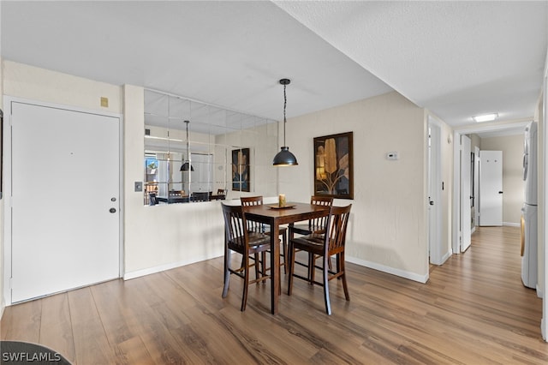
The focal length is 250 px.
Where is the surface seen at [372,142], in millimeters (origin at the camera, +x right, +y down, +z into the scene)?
(1416, -570, 3572)

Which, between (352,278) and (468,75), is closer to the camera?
(468,75)

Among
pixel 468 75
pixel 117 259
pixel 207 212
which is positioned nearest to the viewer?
pixel 468 75

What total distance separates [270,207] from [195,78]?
5.94ft

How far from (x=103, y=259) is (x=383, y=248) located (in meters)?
3.66

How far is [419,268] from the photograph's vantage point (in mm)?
3109

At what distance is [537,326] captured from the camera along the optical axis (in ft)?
7.03

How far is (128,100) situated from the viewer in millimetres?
3184

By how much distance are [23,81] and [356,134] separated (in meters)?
4.04

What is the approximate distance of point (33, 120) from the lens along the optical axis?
2654 millimetres

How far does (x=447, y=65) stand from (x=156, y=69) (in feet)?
9.16

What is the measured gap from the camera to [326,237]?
2428 mm

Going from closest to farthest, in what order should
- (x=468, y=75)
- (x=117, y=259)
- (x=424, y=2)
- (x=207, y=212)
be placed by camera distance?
(x=424, y=2) < (x=468, y=75) < (x=117, y=259) < (x=207, y=212)

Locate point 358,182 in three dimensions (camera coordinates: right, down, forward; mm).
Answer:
(1269, -6, 3752)

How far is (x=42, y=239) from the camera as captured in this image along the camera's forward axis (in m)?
2.71

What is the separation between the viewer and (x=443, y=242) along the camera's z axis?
3869mm

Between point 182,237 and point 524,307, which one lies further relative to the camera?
point 182,237

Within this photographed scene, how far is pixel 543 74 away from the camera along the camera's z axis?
6.82 feet

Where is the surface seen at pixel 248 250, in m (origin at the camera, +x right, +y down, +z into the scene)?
(-0.25, 0.69, 2.51)

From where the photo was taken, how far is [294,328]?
7.05 ft

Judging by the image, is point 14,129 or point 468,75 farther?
point 14,129

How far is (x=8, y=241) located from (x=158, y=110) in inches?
87.9

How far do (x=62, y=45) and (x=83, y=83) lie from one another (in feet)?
2.57
